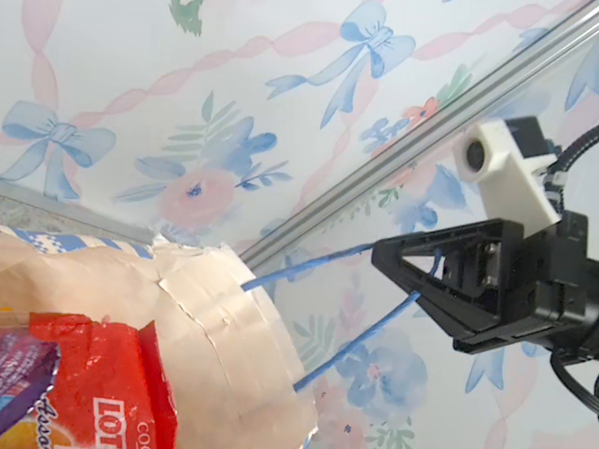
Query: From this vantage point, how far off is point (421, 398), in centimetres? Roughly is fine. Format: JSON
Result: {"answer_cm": 94}
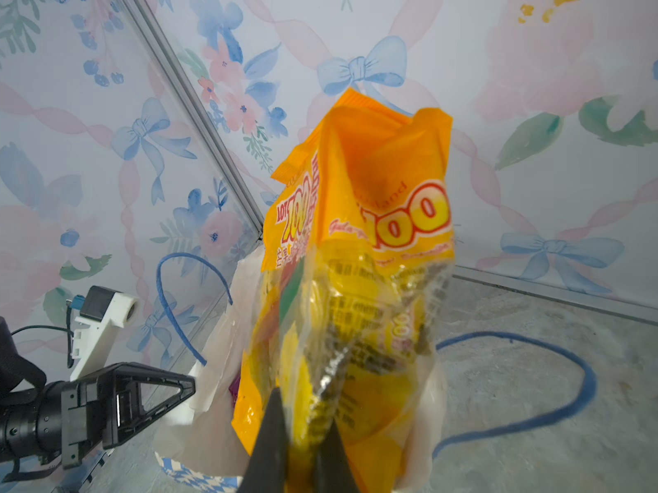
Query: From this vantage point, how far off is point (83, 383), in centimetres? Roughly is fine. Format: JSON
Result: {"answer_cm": 23}
